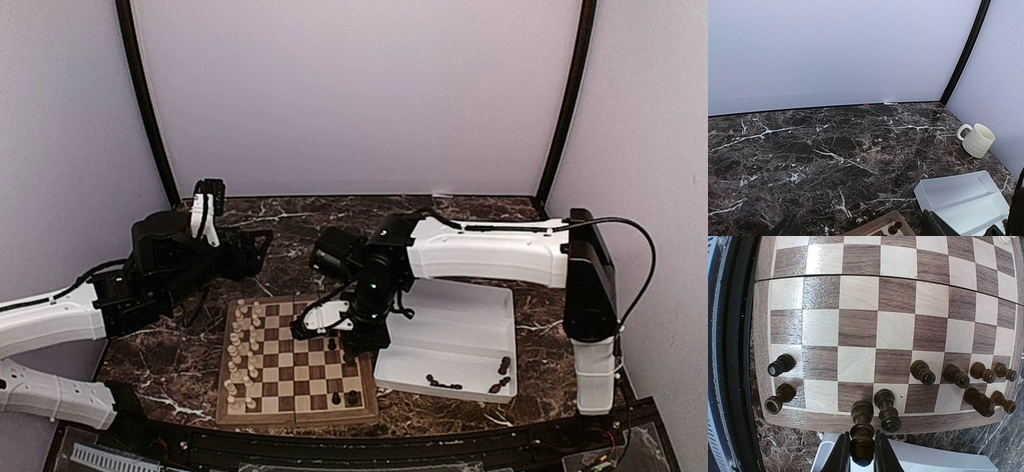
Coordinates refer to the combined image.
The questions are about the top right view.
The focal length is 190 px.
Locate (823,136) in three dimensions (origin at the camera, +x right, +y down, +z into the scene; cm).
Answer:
(-11.4, 4.9, 50.1)

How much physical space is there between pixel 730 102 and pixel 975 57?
0.979 m

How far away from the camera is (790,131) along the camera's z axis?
18.88 inches

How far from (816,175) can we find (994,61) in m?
0.810

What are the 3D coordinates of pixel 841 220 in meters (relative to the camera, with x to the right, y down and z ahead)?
(-0.045, 0.194, 0.325)

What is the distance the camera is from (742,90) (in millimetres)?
471

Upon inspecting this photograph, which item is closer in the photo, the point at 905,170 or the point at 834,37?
the point at 905,170

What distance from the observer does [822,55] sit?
52.8 cm

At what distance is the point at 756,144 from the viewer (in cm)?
41.4

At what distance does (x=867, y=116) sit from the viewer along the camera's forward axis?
2.067ft

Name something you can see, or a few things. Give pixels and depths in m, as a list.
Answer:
- white mug (977, 139): 0.567 m
- dark marble table (794, 150): 0.433 m

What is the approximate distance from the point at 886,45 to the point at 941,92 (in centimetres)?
44.6

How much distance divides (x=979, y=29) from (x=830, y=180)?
862mm

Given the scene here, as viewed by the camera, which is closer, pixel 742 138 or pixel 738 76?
pixel 742 138

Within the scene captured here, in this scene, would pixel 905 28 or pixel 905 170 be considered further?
pixel 905 28

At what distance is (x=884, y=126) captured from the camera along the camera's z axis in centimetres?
60.5

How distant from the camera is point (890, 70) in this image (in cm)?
67.9

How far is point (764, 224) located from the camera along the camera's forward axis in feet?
0.898
